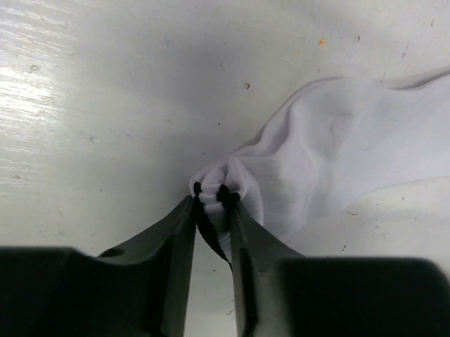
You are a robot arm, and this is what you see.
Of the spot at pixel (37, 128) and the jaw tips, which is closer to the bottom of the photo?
The jaw tips are closer to the bottom edge than the spot at pixel (37, 128).
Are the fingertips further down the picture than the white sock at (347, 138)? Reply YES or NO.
YES.
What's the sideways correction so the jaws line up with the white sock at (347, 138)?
I'd say 3.3 in right.
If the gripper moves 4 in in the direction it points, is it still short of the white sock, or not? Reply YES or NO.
NO.
